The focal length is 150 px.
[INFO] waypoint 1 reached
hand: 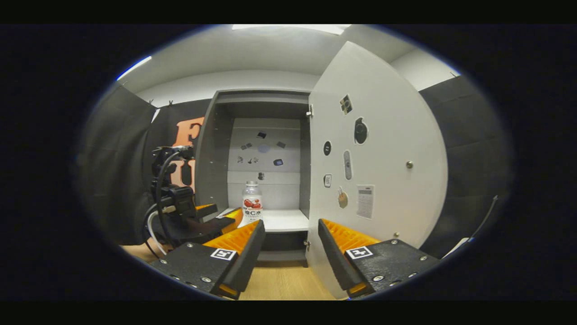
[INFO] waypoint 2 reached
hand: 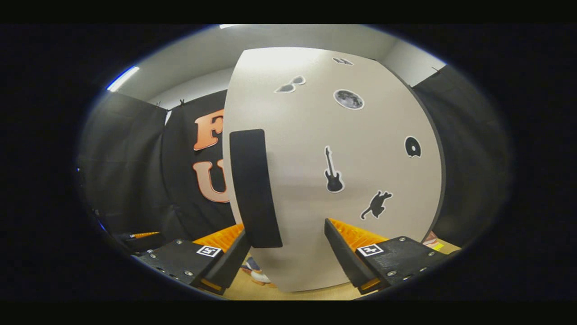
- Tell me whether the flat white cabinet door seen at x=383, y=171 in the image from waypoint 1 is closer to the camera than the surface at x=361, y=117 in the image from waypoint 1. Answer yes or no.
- Yes.
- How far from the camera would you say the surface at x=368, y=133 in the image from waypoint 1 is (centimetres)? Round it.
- Around 18 centimetres.
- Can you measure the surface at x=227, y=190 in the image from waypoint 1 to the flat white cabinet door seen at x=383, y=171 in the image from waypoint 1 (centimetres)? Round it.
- Around 73 centimetres.
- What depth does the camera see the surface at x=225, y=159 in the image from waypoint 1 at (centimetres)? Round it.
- Around 68 centimetres.
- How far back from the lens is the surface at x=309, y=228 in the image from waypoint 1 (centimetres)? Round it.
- Around 43 centimetres.
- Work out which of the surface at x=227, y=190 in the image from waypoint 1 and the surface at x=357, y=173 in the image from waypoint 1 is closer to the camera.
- The surface at x=357, y=173 in the image from waypoint 1.
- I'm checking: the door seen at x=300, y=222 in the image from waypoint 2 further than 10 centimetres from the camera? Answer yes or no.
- Yes.
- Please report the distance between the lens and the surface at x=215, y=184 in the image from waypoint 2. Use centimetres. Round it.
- Around 73 centimetres.
